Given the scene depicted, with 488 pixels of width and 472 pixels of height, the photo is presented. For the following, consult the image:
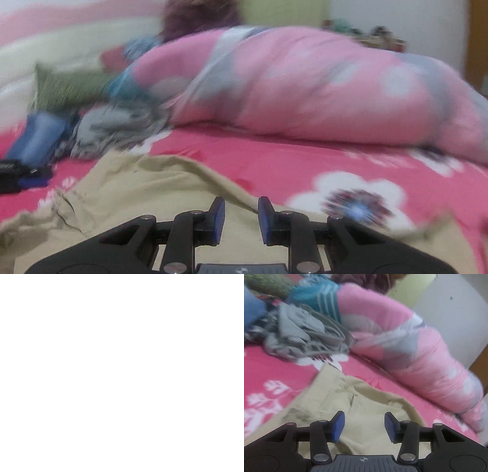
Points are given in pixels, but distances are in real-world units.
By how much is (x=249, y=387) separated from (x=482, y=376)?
2714 mm

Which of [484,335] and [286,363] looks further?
[484,335]

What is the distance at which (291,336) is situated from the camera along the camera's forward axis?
295 millimetres

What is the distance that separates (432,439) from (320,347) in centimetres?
39.6

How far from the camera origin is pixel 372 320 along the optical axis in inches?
20.25

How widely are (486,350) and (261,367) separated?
3.12 meters

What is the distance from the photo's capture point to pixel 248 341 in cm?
25.0

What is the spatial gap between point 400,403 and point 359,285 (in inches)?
26.45

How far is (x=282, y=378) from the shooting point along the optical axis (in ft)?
0.84

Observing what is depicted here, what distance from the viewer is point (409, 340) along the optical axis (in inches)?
20.37

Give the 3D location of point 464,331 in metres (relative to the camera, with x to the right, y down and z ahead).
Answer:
(1.793, -0.782, 2.163)

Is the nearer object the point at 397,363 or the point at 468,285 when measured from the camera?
the point at 397,363

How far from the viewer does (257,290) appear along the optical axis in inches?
16.32

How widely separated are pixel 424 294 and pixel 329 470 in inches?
104.10

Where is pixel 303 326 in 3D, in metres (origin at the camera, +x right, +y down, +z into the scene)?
(-0.155, -0.118, 0.332)

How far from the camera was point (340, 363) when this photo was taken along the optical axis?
462 mm

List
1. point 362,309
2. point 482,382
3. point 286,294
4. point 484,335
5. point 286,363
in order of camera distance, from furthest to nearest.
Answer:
point 484,335 → point 482,382 → point 286,294 → point 362,309 → point 286,363

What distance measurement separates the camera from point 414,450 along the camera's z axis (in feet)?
0.21

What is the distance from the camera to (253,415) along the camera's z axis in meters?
0.16

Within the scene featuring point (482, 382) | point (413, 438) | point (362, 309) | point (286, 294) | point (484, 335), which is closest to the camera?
point (413, 438)

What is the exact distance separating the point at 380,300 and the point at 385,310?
4.1cm

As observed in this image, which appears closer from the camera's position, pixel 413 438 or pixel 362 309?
pixel 413 438

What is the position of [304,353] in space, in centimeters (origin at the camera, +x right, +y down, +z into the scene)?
(-14.6, -4.6, 32.4)
